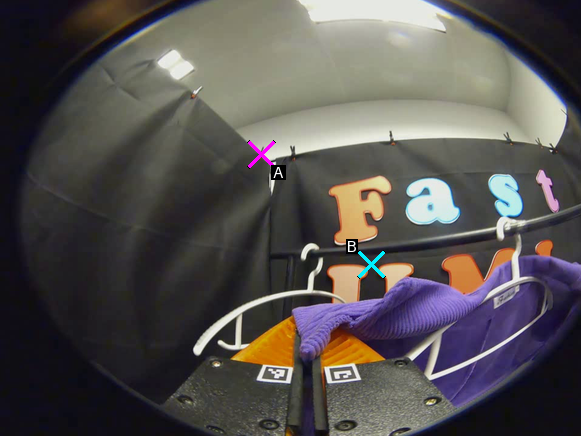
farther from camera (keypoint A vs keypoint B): Keypoint A
